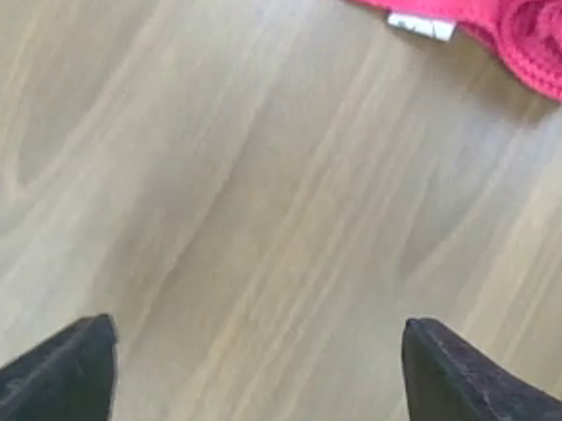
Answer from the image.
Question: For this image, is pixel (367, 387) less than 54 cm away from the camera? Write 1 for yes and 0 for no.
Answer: 1

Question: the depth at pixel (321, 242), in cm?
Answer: 29.5

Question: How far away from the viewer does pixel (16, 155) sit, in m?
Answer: 0.283

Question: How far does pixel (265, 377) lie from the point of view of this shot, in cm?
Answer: 29.2

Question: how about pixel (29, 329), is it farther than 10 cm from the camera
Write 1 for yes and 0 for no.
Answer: 1

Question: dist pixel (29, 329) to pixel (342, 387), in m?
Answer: 0.122

